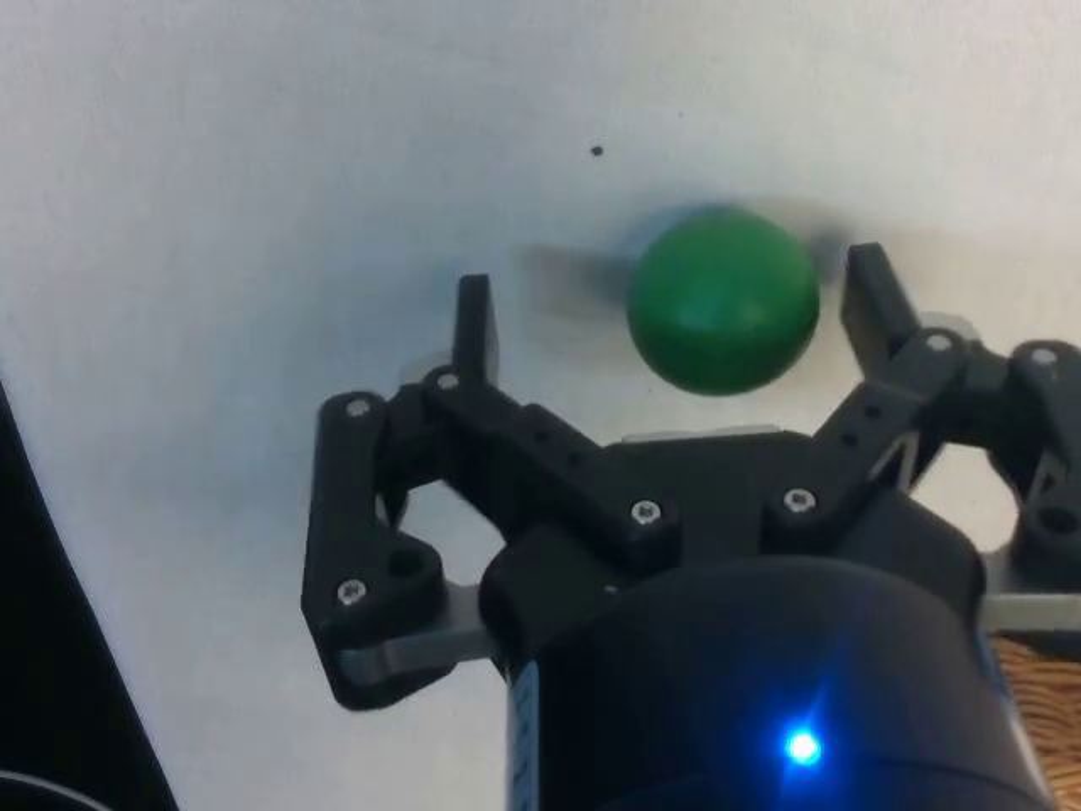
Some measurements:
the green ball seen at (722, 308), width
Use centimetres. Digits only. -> 4.3
